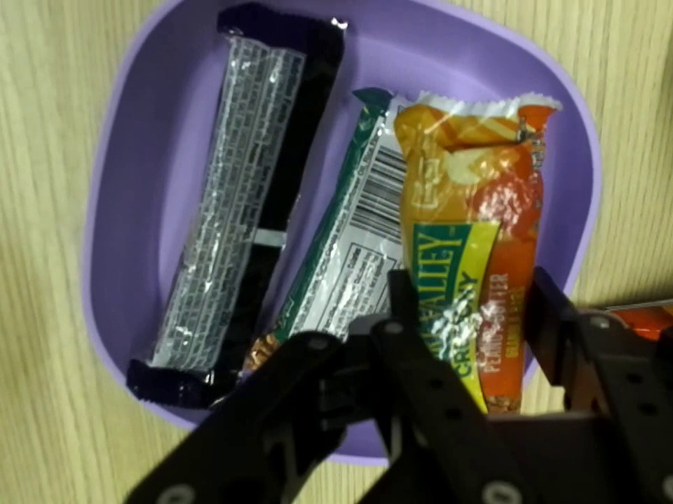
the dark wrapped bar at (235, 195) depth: 19cm.
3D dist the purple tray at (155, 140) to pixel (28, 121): 5cm.
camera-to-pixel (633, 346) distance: 11cm.
